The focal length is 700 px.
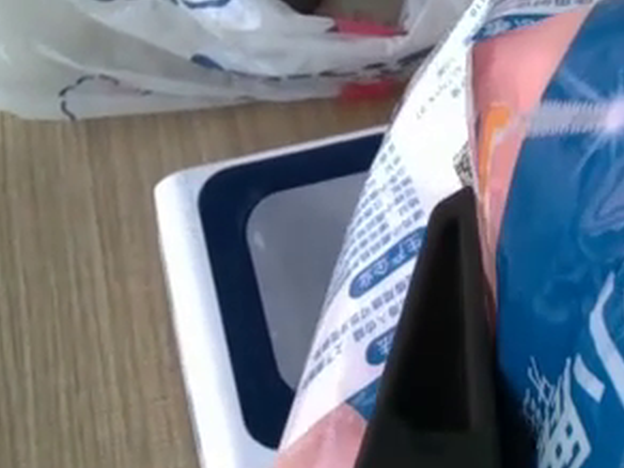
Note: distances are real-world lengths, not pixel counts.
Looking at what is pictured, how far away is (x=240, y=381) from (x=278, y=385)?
0.011 meters

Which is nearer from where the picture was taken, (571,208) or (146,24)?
(571,208)

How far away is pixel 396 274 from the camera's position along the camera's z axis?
13.1cm

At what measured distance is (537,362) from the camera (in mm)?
80

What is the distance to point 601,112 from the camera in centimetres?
7.1

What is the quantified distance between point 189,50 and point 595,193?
8.50 inches

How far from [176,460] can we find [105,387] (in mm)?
34

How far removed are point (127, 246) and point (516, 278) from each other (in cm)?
20.6

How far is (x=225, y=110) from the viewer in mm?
296

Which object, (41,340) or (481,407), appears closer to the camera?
(481,407)

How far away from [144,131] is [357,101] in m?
0.087

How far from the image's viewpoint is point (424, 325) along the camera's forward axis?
0.303ft

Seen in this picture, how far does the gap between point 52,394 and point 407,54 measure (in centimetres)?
16.4

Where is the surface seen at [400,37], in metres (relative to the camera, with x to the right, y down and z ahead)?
(0.031, -0.066, 0.237)

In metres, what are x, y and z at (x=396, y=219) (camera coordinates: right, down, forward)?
(0.017, -0.003, 0.139)

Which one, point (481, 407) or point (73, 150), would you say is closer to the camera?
point (481, 407)

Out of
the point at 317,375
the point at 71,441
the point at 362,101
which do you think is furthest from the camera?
the point at 362,101

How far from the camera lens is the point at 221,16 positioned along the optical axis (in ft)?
0.752

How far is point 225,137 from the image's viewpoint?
0.290 m

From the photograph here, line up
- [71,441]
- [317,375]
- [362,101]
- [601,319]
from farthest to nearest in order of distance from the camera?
[362,101], [71,441], [317,375], [601,319]

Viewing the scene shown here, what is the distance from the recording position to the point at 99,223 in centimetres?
27.1

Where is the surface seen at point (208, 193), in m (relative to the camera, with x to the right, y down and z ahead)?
(-0.030, -0.012, 0.223)

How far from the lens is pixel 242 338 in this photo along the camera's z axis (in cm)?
20.6
